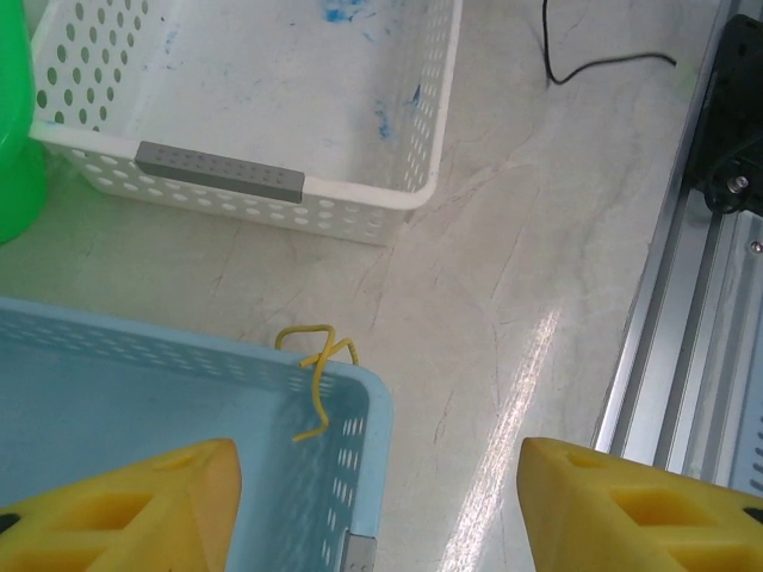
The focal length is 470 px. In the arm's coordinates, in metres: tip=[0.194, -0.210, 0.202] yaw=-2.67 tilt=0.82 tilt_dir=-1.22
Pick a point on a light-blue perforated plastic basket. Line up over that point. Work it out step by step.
Light-blue perforated plastic basket: pixel (101, 392)
Spot straight below the gripper: (338, 461)
Gap right in the picture ~ -0.131 m
Gap up in the picture ~ 0.036 m
Picture right, in the arm's axes = (cos(yaw), sin(yaw)) = (cos(-2.67), sin(-2.67)) = (-0.891, -0.454)
Picture up, in the arm's axes = (-sin(yaw), cos(yaw)) = (0.454, -0.891)
Move = gap right * picture right + gap up * picture up = -0.131 * (-0.891, -0.454) + 0.036 * (0.454, -0.891) = (0.133, 0.027) m
New position = tip + move = (0.194, -0.210) + (0.133, 0.027) = (0.327, -0.183) m
Length of the move = sqrt(0.133**2 + 0.027**2) = 0.136 m
Lined up already (within 0.02 m)? 0.136 >= 0.02, so no
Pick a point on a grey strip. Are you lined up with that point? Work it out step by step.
Grey strip: pixel (175, 163)
Spot straight below the gripper: (338, 461)
Gap right in the picture ~ -0.083 m
Gap up in the picture ~ 0.132 m
Picture right, in the arm's axes = (cos(yaw), sin(yaw)) = (cos(-2.67), sin(-2.67)) = (-0.891, -0.454)
Picture up, in the arm's axes = (-sin(yaw), cos(yaw)) = (0.454, -0.891)
Move = gap right * picture right + gap up * picture up = -0.083 * (-0.891, -0.454) + 0.132 * (0.454, -0.891) = (0.134, -0.080) m
New position = tip + move = (0.194, -0.210) + (0.134, -0.080) = (0.328, -0.290) m
Length of the move = sqrt(0.134**2 + (-0.080)**2) = 0.156 m
Lined up (within 0.02 m)? 0.156 >= 0.02, so no
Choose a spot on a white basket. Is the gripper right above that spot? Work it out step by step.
White basket: pixel (329, 89)
Spot straight below the gripper: (338, 461)
Gap right in the picture ~ -0.010 m
Gap up in the picture ~ 0.255 m
Picture right, in the arm's axes = (cos(yaw), sin(yaw)) = (cos(-2.67), sin(-2.67)) = (-0.891, -0.454)
Picture up, in the arm's axes = (-sin(yaw), cos(yaw)) = (0.454, -0.891)
Move = gap right * picture right + gap up * picture up = -0.010 * (-0.891, -0.454) + 0.255 * (0.454, -0.891) = (0.125, -0.223) m
New position = tip + move = (0.194, -0.210) + (0.125, -0.223) = (0.319, -0.433) m
Length of the move = sqrt(0.125**2 + (-0.223)**2) = 0.256 m
Lined up (within 0.02 m)? 0.256 >= 0.02, so no
